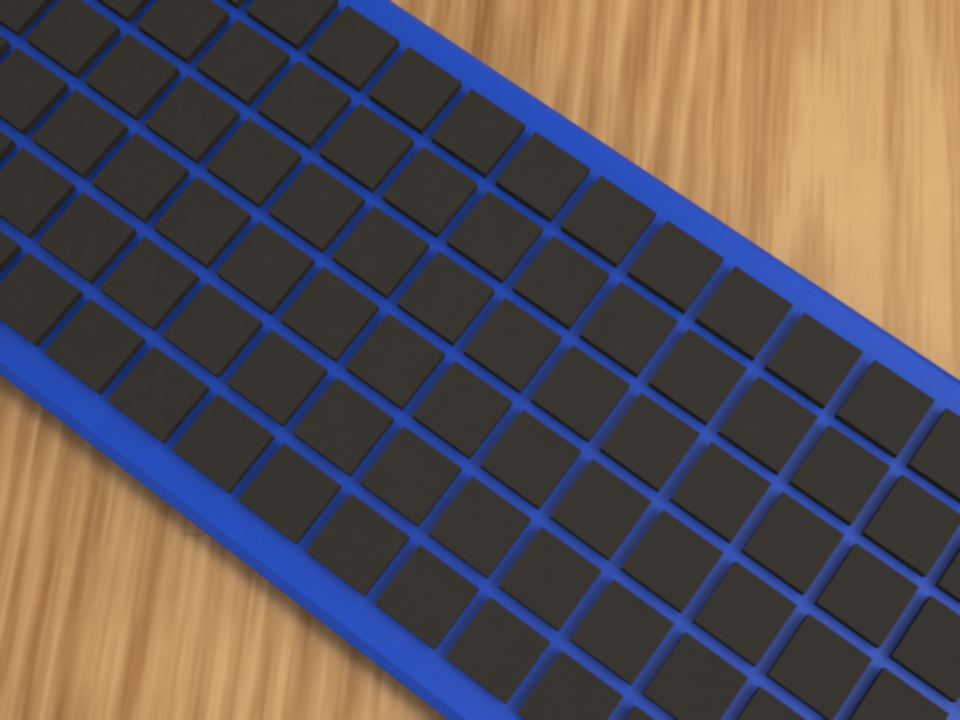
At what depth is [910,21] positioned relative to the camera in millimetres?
365

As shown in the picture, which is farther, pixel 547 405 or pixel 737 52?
pixel 737 52

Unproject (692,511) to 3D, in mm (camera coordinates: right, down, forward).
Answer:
(47, 33, 310)

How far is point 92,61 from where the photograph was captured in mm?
345

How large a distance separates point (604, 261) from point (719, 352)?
0.034m

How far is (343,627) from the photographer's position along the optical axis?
306 mm

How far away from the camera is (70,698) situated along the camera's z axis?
315mm

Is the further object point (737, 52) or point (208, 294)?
point (737, 52)

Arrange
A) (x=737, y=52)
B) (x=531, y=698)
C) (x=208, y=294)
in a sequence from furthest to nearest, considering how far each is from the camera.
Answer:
(x=737, y=52) → (x=208, y=294) → (x=531, y=698)

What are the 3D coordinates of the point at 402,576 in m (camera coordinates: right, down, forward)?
(-0.017, 0.047, 0.306)

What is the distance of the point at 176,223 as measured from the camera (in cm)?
33.0

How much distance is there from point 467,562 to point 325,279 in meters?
0.073

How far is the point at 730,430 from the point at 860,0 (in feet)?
0.419

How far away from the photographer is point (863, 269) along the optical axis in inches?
13.58

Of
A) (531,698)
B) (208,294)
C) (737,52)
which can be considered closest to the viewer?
(531,698)

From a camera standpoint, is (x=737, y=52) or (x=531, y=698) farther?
(x=737, y=52)

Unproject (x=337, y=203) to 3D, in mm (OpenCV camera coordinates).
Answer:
(-33, -37, 331)

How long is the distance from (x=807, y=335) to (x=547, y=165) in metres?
0.072

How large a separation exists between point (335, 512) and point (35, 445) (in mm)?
76

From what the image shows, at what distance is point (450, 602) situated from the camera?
304 mm

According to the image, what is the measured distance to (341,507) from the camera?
310mm

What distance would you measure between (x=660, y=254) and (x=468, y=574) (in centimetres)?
8.6

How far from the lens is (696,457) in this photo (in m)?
0.317
